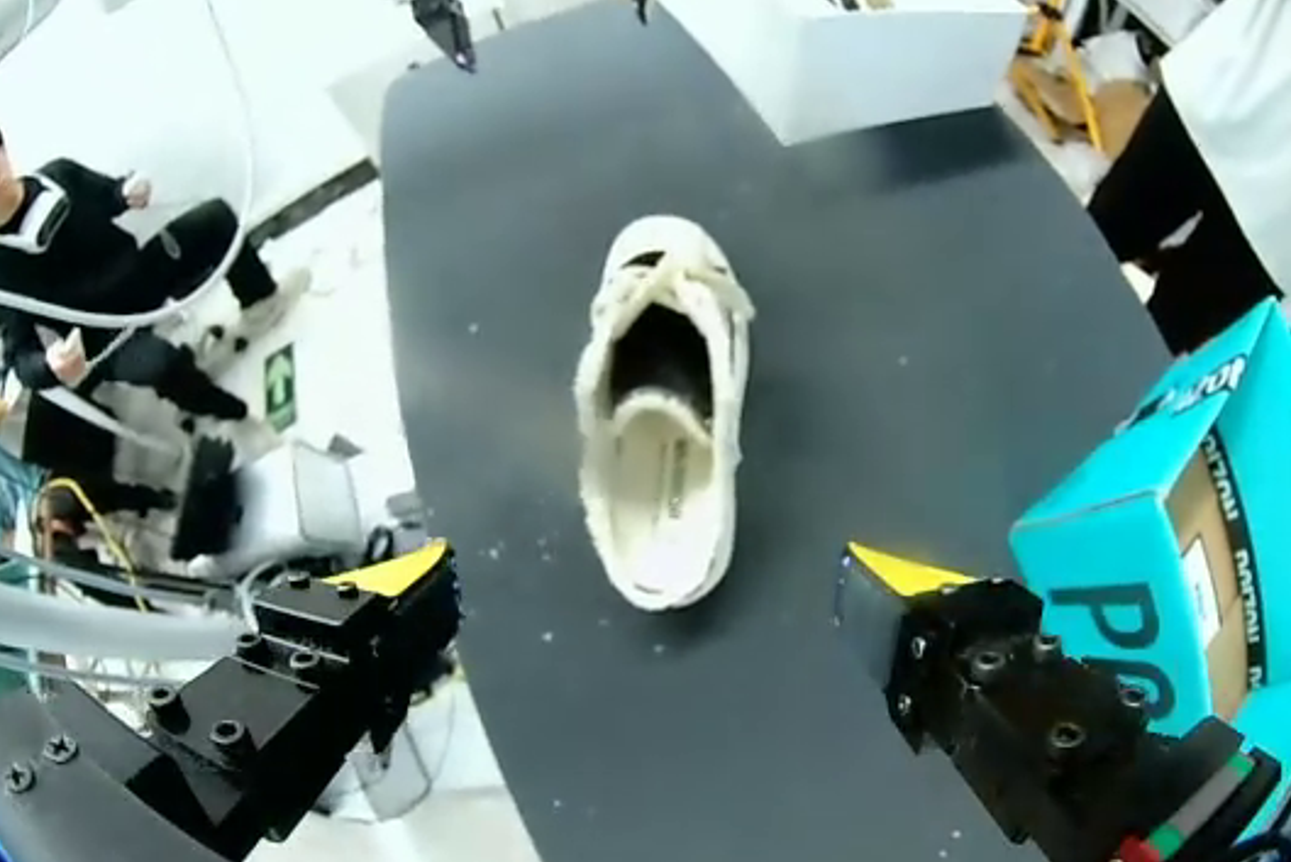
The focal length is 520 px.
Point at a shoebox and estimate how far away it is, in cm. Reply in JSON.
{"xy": [921, 45], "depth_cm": 34.5}
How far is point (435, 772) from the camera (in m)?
0.768
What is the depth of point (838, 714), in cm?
26.1
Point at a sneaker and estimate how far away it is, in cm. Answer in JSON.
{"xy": [665, 362], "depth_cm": 28.8}
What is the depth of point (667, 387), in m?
0.279
